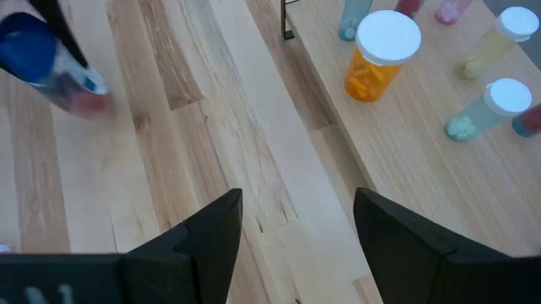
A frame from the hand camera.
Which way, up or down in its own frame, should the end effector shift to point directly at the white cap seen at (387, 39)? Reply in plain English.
To aim directly at the white cap seen at (387, 39), the end effector must shift, in its own frame, up.

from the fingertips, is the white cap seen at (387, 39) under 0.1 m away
nope

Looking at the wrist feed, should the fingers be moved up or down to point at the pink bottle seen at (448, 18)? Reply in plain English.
The gripper, to aim squarely at the pink bottle seen at (448, 18), must move in the image up.

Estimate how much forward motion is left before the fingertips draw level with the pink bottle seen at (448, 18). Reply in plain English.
In the pointing direction, the distance still to close between the jaws and the pink bottle seen at (448, 18) is 0.208 m.

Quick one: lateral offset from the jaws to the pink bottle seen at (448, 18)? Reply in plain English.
The side-to-side move that centers the gripper on the pink bottle seen at (448, 18) is 0.165 m right.

